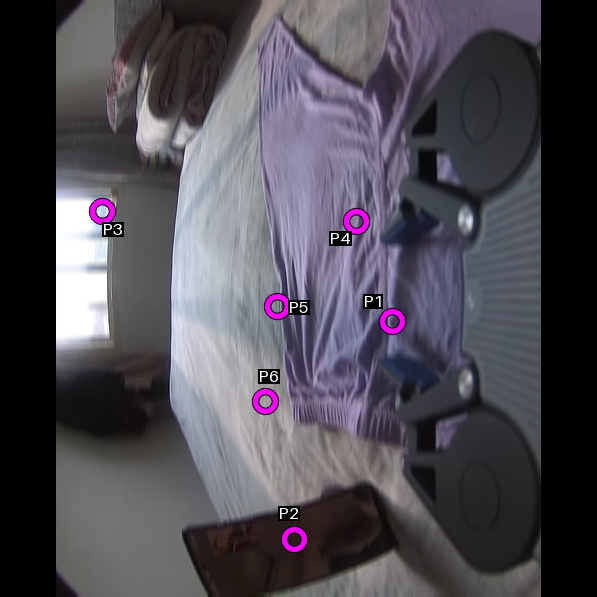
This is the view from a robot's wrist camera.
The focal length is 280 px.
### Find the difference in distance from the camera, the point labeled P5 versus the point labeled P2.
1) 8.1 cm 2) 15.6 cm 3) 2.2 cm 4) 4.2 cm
2) 15.6 cm

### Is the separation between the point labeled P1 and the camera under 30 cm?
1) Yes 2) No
1) Yes

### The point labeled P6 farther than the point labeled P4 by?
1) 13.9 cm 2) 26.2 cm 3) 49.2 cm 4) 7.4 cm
1) 13.9 cm

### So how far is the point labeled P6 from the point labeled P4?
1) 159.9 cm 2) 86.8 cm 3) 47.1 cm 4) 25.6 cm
4) 25.6 cm

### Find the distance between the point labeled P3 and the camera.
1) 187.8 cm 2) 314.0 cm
1) 187.8 cm

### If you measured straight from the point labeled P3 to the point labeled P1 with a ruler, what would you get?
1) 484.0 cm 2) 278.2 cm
2) 278.2 cm

